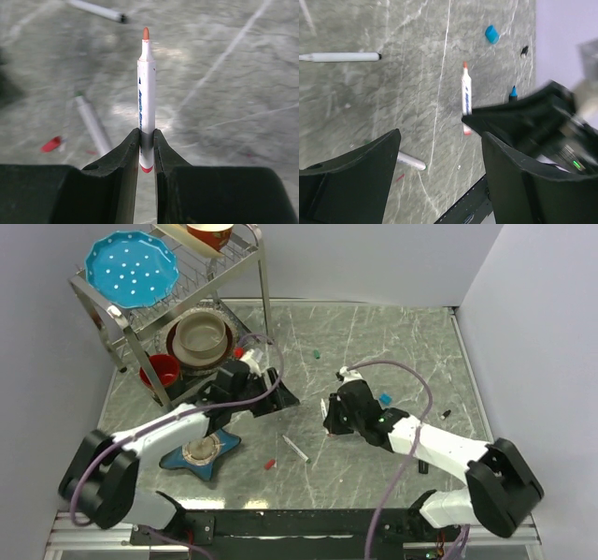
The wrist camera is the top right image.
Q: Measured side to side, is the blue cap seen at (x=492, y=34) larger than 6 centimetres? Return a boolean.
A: False
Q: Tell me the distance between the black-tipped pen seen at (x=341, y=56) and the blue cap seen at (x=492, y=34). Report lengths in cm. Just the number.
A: 29.8
